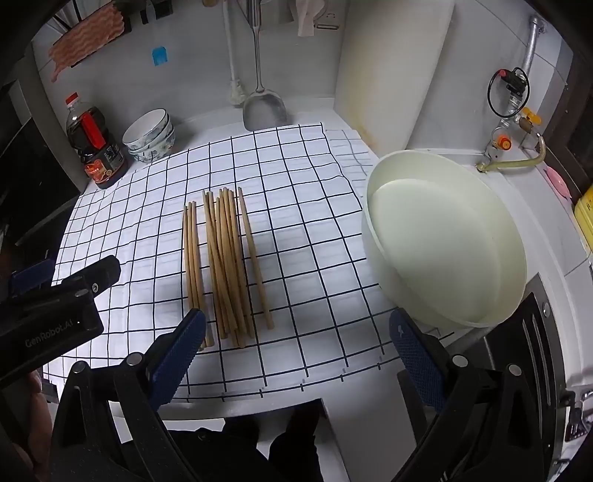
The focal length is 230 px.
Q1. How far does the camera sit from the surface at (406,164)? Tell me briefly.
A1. The camera is 0.326 meters from the surface at (406,164).

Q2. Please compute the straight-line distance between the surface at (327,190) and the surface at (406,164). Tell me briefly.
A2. Best guess: 0.143 meters.

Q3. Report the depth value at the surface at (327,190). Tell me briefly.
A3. It's roughly 0.360 meters from the lens.

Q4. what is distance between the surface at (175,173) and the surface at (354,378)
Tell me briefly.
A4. Around 0.459 meters.

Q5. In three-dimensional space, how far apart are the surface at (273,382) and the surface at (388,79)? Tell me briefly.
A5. I'd say 0.494 meters.

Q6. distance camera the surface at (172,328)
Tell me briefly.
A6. About 0.254 meters.

